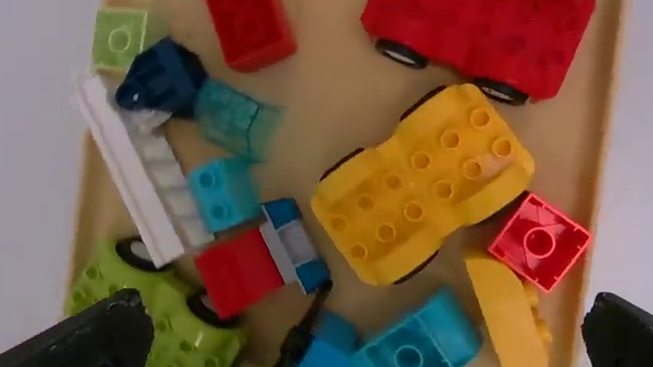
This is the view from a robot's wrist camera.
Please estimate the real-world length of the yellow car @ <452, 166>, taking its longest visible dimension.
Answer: 9.5 centimeters
